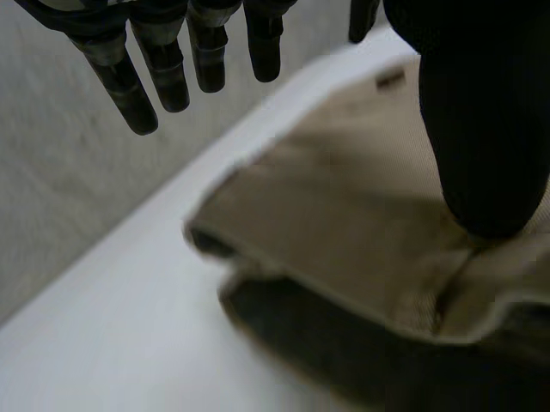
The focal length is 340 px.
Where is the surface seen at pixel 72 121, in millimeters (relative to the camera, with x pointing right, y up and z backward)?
(-343, 148, -565)

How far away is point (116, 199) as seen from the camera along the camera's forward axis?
61.4 centimetres

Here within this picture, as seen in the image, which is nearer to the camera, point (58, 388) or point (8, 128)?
point (58, 388)

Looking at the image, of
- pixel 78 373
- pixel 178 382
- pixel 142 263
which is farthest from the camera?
pixel 142 263

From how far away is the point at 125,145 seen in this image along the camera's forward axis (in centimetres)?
61.7

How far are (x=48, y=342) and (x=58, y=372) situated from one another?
0.282 feet

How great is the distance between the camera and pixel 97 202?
1.954ft

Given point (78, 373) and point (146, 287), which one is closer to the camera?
point (78, 373)

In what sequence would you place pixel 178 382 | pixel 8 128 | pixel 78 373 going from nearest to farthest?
pixel 178 382
pixel 78 373
pixel 8 128

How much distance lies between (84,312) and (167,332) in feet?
0.565

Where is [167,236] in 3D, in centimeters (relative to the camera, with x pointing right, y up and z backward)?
(-13.5, -3.4, -42.0)

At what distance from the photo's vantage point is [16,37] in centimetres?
51.5

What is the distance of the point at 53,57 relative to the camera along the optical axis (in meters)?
0.544

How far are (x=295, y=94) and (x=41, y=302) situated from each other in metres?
0.556

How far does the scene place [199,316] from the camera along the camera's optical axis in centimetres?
26.8

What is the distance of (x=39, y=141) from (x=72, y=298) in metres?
0.273

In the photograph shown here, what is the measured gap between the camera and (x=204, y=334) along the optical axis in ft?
0.823

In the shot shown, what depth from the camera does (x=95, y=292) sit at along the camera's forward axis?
0.406 meters

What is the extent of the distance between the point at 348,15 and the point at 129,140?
0.716 meters

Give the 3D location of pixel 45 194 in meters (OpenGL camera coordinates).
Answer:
(-0.378, 0.024, -0.548)

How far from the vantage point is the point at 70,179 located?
568 mm

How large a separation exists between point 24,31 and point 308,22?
0.620m

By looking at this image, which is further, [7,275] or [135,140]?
[135,140]
